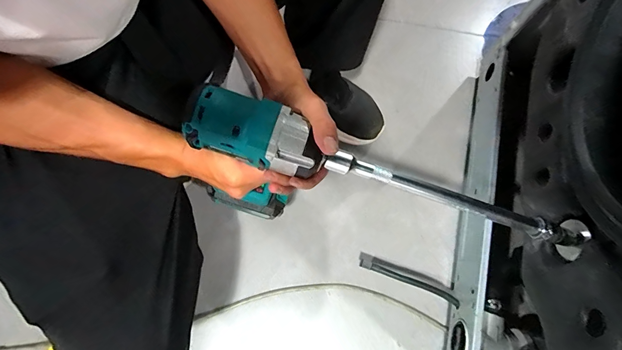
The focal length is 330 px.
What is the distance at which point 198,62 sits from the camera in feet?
1.204

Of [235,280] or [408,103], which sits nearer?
[235,280]

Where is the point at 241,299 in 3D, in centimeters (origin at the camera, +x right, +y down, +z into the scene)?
(-11.4, 20.6, 55.1)

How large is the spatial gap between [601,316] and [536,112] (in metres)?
0.267

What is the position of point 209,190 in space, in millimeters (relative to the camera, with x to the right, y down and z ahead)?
(-145, 22, 476)

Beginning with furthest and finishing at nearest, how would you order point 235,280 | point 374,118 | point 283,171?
1. point 374,118
2. point 235,280
3. point 283,171

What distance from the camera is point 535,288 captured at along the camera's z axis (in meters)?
0.370

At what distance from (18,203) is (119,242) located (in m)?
0.093

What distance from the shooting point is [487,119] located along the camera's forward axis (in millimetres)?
583

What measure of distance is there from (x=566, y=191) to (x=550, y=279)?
0.323ft

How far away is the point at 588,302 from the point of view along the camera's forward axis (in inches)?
11.83

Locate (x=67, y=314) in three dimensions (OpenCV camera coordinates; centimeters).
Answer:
(-22.5, 12.8, 30.8)

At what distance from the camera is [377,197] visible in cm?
62.1

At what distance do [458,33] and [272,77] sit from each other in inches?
22.58

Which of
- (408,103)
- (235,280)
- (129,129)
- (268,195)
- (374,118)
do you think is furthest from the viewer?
(408,103)

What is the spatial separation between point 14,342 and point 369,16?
74.7cm

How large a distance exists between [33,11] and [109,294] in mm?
244

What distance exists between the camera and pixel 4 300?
561mm

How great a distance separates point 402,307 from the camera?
1.831ft

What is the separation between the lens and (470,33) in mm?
729

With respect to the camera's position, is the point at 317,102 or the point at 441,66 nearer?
the point at 317,102

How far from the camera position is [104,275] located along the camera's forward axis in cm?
32.0

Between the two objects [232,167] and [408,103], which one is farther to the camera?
[408,103]
